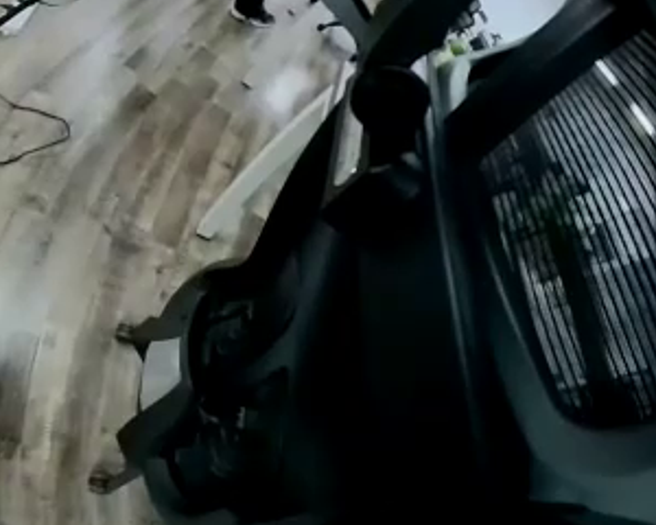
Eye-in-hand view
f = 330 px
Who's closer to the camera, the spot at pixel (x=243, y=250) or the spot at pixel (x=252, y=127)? the spot at pixel (x=243, y=250)
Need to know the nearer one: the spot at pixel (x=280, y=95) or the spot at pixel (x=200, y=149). the spot at pixel (x=200, y=149)
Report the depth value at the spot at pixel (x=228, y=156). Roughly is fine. 5 ft
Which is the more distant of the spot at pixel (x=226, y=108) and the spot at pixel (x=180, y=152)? the spot at pixel (x=226, y=108)
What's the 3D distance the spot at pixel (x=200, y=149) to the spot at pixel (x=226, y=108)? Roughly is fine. 1 ft
